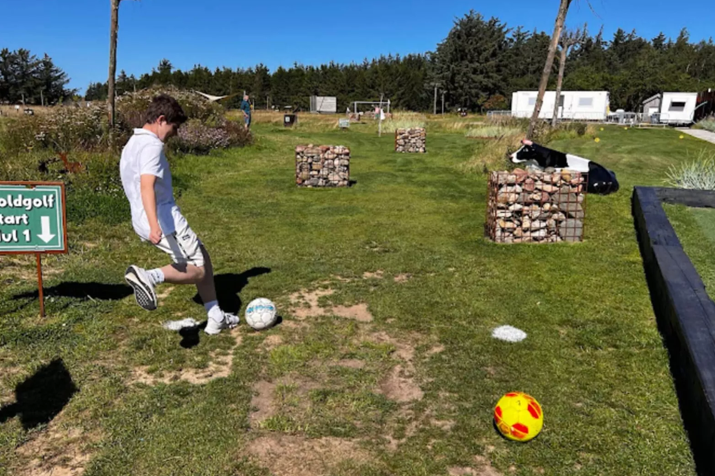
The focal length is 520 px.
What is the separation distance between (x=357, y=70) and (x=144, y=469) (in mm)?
76794

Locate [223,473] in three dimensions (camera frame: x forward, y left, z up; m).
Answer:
(2.71, 0.70, -1.24)

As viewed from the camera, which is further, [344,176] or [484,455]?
[344,176]

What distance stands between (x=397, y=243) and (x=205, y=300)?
3777mm

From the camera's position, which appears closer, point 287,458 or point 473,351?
point 287,458

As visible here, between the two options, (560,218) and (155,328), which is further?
(560,218)

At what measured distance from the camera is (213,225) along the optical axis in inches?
336

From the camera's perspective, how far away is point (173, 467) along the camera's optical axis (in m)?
2.74

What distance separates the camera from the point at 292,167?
15731 mm

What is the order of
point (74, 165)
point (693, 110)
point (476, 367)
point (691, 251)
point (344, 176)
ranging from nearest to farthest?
point (476, 367) → point (691, 251) → point (74, 165) → point (344, 176) → point (693, 110)

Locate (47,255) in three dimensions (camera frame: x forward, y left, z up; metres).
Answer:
(6.40, 3.84, -0.22)

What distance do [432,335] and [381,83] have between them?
6804 cm

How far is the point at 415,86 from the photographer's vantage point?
7231 cm

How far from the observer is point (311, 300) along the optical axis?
17.5 ft

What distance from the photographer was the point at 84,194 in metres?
9.02

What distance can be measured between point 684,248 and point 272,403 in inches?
223

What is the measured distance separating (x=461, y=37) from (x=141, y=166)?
71996mm

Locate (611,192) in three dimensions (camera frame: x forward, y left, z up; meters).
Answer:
(10.99, -5.43, 0.96)

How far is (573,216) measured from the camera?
7.62 meters

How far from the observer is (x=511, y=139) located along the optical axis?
1697cm

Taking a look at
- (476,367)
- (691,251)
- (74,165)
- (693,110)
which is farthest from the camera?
(693,110)

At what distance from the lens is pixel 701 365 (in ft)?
10.2

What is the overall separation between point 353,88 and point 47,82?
4191 cm
